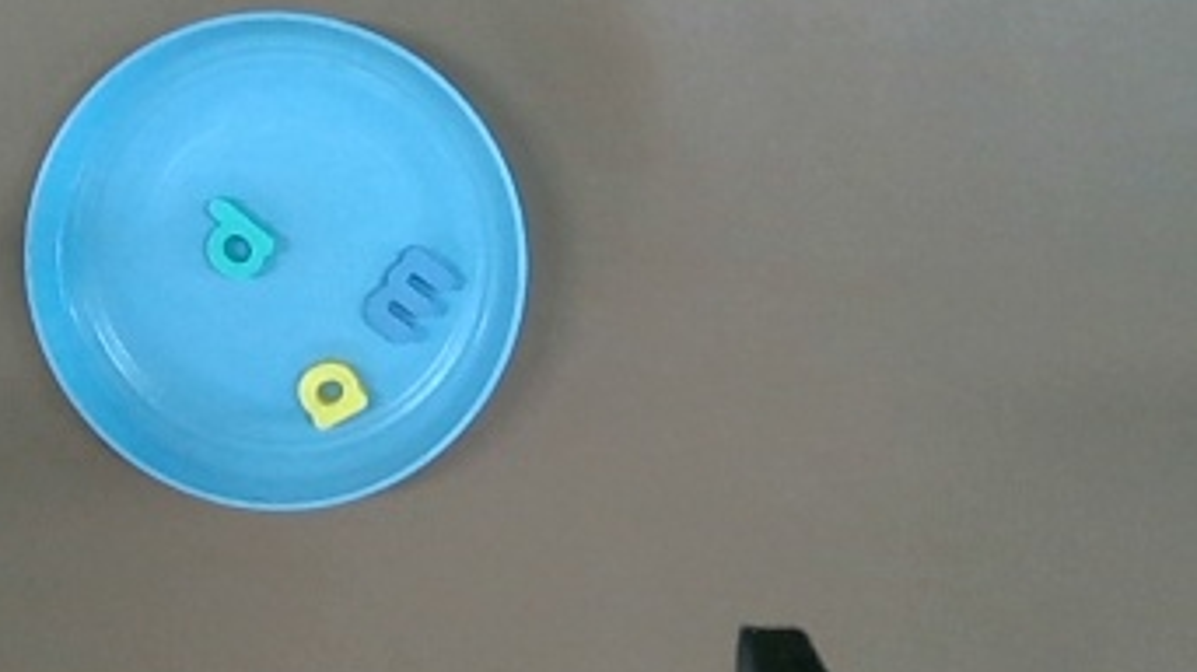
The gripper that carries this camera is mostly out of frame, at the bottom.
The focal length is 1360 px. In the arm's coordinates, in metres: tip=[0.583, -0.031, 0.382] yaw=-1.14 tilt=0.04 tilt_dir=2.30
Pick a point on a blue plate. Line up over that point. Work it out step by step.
Blue plate: pixel (141, 344)
Going straight down, the gripper lands at: (443, 203)
Error right in the image ≈ -0.124 m
Error up in the image ≈ -0.055 m
Image right, in the arm's axes = (cos(yaw), sin(yaw)) = (cos(-1.14), sin(-1.14)) = (0.418, -0.909)
Image up, in the arm's axes = (-sin(yaw), cos(yaw)) = (0.909, 0.418)
Move = error right × image right + error up × image up = -0.124 × (0.418, -0.909) + (-0.055) × (0.909, 0.418) = (-0.102, 0.090) m
New position = tip + move = (0.583, -0.031) + (-0.102, 0.090) = (0.481, 0.059) m
Distance to move = √((-0.102)² + 0.090²) = 0.136 m
Lined up before the move (within 0.02 m)? 0.136 ≥ 0.02, so no
